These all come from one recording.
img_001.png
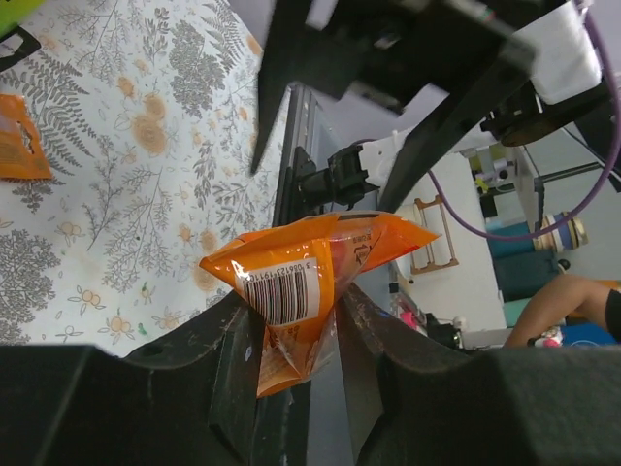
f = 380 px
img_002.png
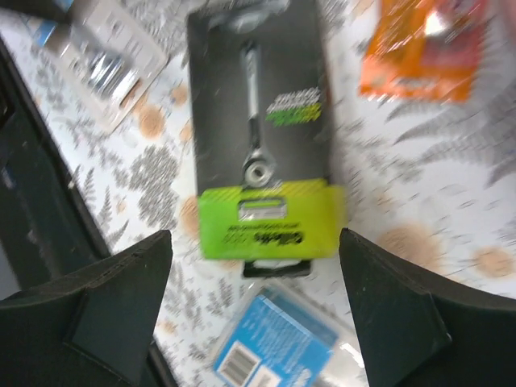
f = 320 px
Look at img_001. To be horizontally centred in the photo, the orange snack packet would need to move right.
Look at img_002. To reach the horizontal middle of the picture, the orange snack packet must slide left.
